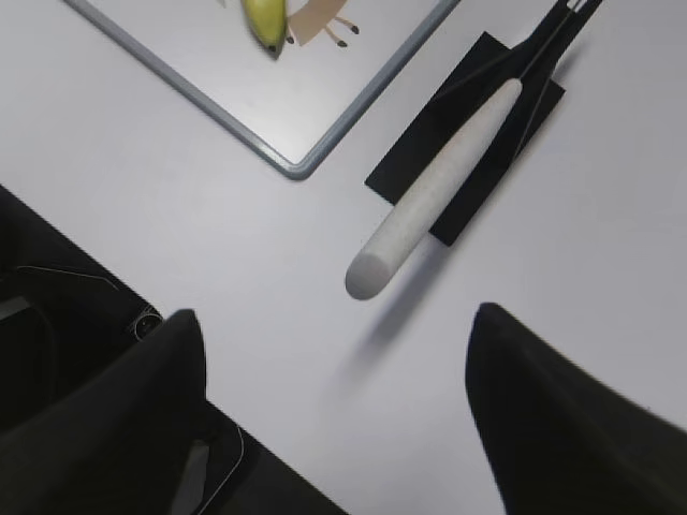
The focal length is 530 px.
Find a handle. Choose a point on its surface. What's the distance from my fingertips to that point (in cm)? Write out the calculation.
Where the fingertips would meet: at (340, 347), depth ≈ 12.1 cm
Handle: at (430, 193), depth ≈ 23.3 cm
Forward = object depth - fingertip depth = 23.3 - 12.1 = 11.2 cm
Right of the fingertips ≈ 3.9 cm
Down from the fingertips ≈ -4.5 cm
Total distance = √(forward² + right² + down²) = √(11.2² + 3.9² + (-4.5)²) = 12.7 cm
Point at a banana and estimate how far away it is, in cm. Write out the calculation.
Position in the image: (265, 15)
Edge pixels: (250, 26), (286, 26)
Span in pixels = 286 - 250 = 36 px
Actual span ≈ 2.5 cm
Depth = focal length · actual span / span in pixels = 530 · 2.5 / 36 = 36.8 cm
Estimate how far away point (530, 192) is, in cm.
39.2
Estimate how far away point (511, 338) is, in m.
0.100
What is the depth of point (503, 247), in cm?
38.3
